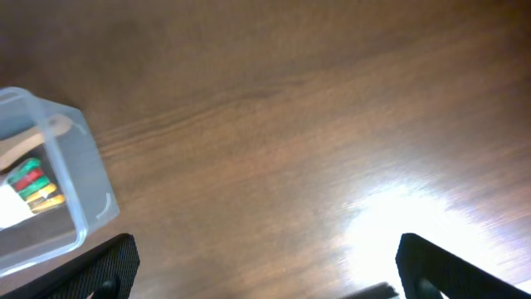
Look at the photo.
Input: Is the container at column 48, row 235 less than 21 cm away from the gripper tips or not?
Output: No
